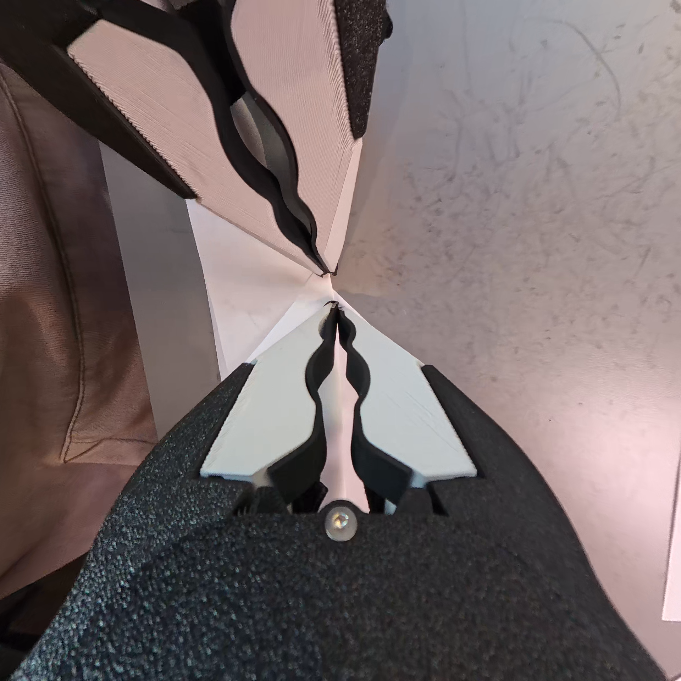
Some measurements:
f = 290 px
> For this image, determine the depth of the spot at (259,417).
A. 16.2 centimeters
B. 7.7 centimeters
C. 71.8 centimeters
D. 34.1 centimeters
B
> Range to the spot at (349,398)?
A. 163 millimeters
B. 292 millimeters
A
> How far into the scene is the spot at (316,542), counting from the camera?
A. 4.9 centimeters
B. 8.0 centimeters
A
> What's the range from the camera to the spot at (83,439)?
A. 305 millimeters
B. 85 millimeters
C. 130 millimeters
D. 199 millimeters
D
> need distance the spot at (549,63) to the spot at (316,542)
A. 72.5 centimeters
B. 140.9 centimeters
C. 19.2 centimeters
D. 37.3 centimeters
C
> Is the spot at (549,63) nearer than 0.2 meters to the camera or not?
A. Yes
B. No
A
